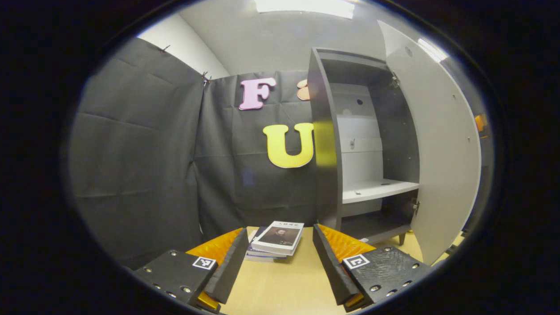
### Along the viewing direction, how far away is the grey cabinet at (x=325, y=144)? Reply in plain English.
From the lens, the grey cabinet at (x=325, y=144) is about 495 mm away.

### Along the viewing direction, how far away is pixel (x=295, y=175)? Reply in plain English.
From the lens, pixel (x=295, y=175) is about 889 mm away.

### Along the viewing direction, how far away is pixel (x=324, y=125)? Reply in plain English.
From the lens, pixel (x=324, y=125) is about 483 mm away.

### Along the viewing direction, how far away is pixel (x=206, y=188)? Reply in plain English.
From the lens, pixel (x=206, y=188) is about 865 mm away.

### Along the viewing direction, how far away is pixel (x=284, y=104)? Reply in plain English.
From the lens, pixel (x=284, y=104) is about 975 mm away.

### Along the viewing direction, how far away is pixel (x=275, y=189)? Reply in plain English.
From the lens, pixel (x=275, y=189) is about 887 mm away.

### Of pixel (x=395, y=167) and pixel (x=352, y=133), which has the smaller depth? Reply in plain English.
Weighing pixel (x=395, y=167) against pixel (x=352, y=133) for camera distance, the nearer is pixel (x=395, y=167).

